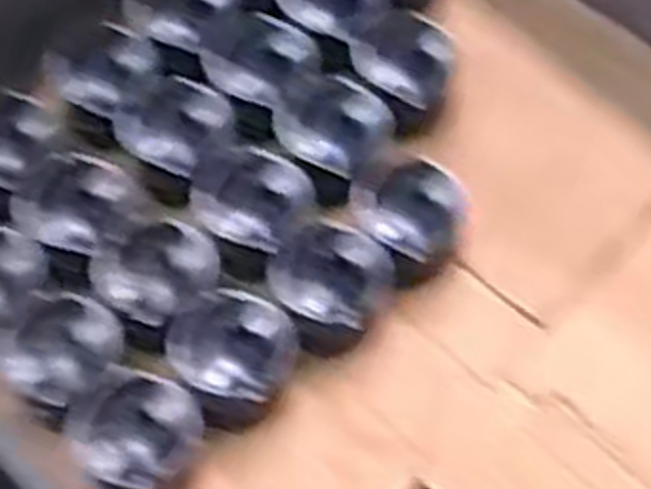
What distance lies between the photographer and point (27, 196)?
1097 millimetres

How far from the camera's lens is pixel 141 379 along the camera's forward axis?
100.8 centimetres

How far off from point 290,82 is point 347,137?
0.08 m

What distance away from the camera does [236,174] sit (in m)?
1.08

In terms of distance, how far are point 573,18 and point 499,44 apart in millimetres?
74

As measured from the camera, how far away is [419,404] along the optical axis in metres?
1.02

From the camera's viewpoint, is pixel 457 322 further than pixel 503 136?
No

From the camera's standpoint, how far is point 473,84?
3.899ft

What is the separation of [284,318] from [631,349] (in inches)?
11.28

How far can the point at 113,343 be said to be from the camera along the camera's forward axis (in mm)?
1021

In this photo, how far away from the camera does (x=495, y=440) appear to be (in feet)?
3.27

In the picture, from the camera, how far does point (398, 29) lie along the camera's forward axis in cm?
113.4

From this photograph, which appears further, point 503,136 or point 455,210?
point 503,136

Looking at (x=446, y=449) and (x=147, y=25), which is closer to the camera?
(x=446, y=449)

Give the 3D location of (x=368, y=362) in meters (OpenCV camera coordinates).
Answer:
(0.035, 0.097, 1.042)

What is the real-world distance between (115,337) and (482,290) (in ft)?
1.03

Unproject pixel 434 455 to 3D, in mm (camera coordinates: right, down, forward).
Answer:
(87, 167, 1007)

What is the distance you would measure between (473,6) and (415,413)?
0.41 meters

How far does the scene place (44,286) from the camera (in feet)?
3.47

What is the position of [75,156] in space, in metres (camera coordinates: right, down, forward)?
(-0.214, -0.075, 1.098)

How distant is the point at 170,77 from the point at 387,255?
26.4cm
